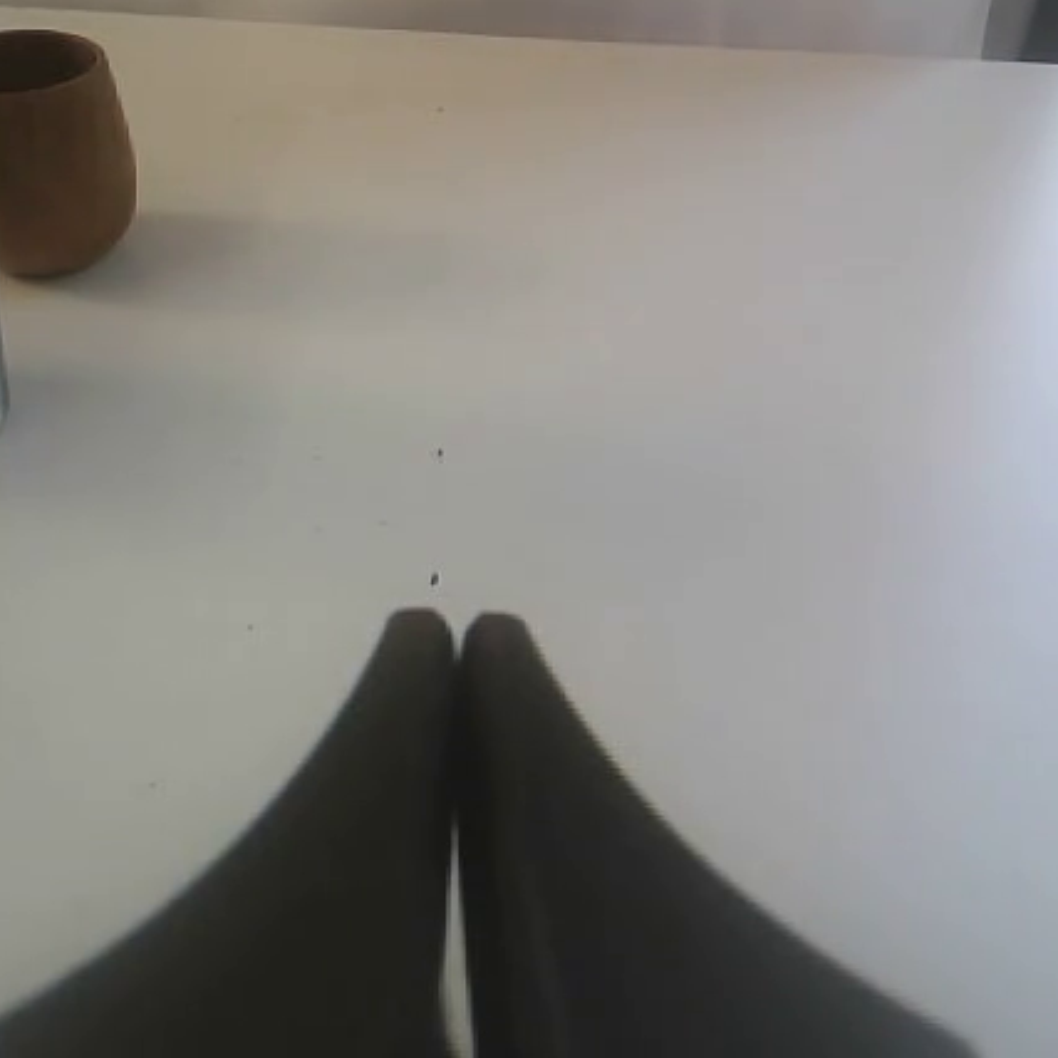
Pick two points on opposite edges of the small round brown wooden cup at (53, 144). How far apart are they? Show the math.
Actual span: about 9.2 cm
Endpoints: (38, 31), (72, 274)
Span in the image = sqrt((72 - 38)^2 + (274 - 31)^2) = 245 px
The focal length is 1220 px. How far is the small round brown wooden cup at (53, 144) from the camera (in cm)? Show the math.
Distance from the camera = focal length * actual span / span in the image = 1220 * 9.2 / 245 = 45.8 cm
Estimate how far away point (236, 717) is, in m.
0.296
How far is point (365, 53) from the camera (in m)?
0.667
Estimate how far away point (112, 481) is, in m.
0.367
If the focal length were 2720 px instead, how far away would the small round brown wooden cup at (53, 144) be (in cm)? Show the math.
Distance from the camera = focal length * actual span / span in the image = 2720 * 9.2 / 245 = 102.1 cm
